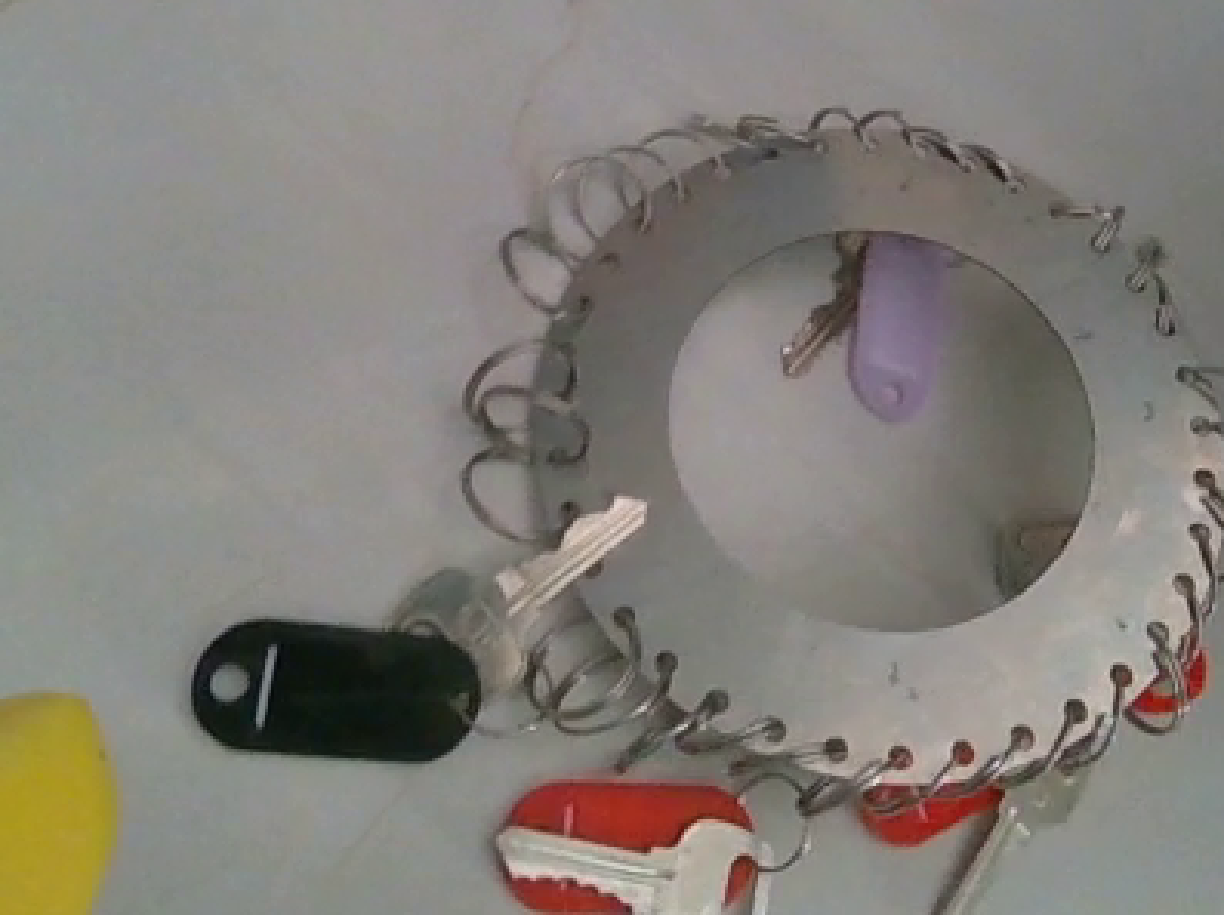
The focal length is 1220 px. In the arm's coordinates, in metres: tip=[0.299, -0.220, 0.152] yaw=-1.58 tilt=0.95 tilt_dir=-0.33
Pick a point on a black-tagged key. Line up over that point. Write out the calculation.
Black-tagged key: pixel (275, 688)
Where the gripper would land: (391, 818)
Error right in the picture: about -0.021 m
Error up in the picture: about 0.020 m
Picture right, in the arm's axes = (cos(yaw), sin(yaw)) = (cos(-1.58), sin(-1.58)) = (-0.009, -1.000)
Picture up, in the arm's axes = (-sin(yaw), cos(yaw)) = (1.000, -0.009)
Move = error right * picture right + error up * picture up = -0.021 * (-0.009, -1.000) + 0.020 * (1.000, -0.009) = (0.020, 0.021) m
New position = tip + move = (0.299, -0.220) + (0.020, 0.021) = (0.319, -0.199) m
Distance to move = sqrt(0.020^2 + 0.021^2) = 0.029 m
Lined up to begin with (within 0.02 m)? 0.029 >= 0.02, so no
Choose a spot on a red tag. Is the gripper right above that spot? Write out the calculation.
Red tag: pixel (935, 814)
Where the gripper would land: (391, 818)
Error right in the picture: about 0.107 m
Error up in the picture: about 0.001 m
Picture right, in the arm's axes = (cos(yaw), sin(yaw)) = (cos(-1.58), sin(-1.58)) = (-0.009, -1.000)
Picture up, in the arm's axes = (-sin(yaw), cos(yaw)) = (1.000, -0.009)
Move = error right * picture right + error up * picture up = 0.107 * (-0.009, -1.000) + 0.001 * (1.000, -0.009) = (0.000, -0.107) m
New position = tip + move = (0.299, -0.220) + (0.000, -0.107) = (0.299, -0.327) m
Distance to move = sqrt(0.000^2 + (-0.107)^2) = 0.107 m
Lined up (within 0.02 m)? 0.107 >= 0.02, so no
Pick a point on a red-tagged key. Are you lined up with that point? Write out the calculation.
Red-tagged key: pixel (627, 814)
Where the gripper would land: (391, 818)
Error right in the picture: about 0.042 m
Error up in the picture: about 0.000 m
Picture right, in the arm's axes = (cos(yaw), sin(yaw)) = (cos(-1.58), sin(-1.58)) = (-0.009, -1.000)
Picture up, in the arm's axes = (-sin(yaw), cos(yaw)) = (1.000, -0.009)
Move = error right * picture right + error up * picture up = 0.042 * (-0.009, -1.000) + 0.000 * (1.000, -0.009) = (0.000, -0.042) m
New position = tip + move = (0.299, -0.220) + (0.000, -0.042) = (0.299, -0.262) m
Distance to move = sqrt(0.000^2 + (-0.042)^2) = 0.042 m
Lined up (within 0.02 m)? 0.042 >= 0.02, so no
